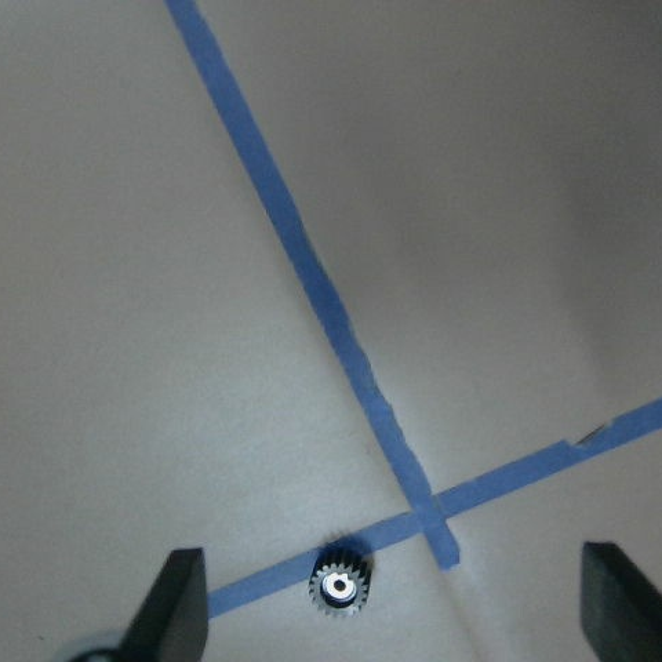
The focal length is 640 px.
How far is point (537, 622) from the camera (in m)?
0.234
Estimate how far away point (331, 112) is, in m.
0.206
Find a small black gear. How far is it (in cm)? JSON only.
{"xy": [341, 575], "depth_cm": 23.3}
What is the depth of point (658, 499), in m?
0.222
